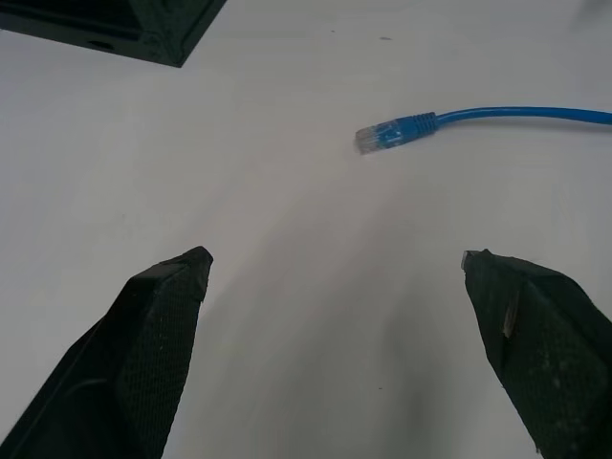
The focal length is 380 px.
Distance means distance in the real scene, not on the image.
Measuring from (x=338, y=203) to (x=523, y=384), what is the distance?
11.9 centimetres

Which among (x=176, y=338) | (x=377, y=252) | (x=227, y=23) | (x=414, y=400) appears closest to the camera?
(x=176, y=338)

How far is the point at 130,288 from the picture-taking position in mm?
73

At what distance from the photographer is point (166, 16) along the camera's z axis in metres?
0.206

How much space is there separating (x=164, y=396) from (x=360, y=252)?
11.1cm

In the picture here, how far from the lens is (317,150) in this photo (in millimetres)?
194

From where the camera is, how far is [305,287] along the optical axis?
0.163 metres

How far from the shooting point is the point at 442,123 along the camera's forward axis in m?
0.190

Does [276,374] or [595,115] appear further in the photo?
[595,115]

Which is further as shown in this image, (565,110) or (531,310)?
(565,110)

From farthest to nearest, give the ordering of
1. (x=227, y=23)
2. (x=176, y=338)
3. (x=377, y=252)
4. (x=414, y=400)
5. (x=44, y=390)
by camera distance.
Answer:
(x=227, y=23), (x=377, y=252), (x=414, y=400), (x=176, y=338), (x=44, y=390)

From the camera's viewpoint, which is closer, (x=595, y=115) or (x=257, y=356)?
(x=257, y=356)

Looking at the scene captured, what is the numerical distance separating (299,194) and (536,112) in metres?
0.123

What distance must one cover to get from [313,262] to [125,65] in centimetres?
17.8

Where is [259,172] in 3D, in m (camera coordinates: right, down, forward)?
(-0.024, -0.029, 0.190)

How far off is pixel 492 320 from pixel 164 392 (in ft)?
0.235

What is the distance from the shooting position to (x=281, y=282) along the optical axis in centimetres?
16.5

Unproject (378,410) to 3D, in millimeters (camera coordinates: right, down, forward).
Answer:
(26, 66, 136)

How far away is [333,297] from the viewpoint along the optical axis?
0.524ft

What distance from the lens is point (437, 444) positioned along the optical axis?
12.2 centimetres

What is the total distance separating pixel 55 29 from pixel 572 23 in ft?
1.051

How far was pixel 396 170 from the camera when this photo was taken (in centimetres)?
18.6

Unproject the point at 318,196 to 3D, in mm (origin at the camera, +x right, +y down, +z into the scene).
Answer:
(6, -17, 183)
